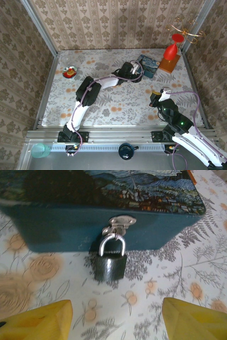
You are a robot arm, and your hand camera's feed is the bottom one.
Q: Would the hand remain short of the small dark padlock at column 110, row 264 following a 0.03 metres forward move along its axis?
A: yes
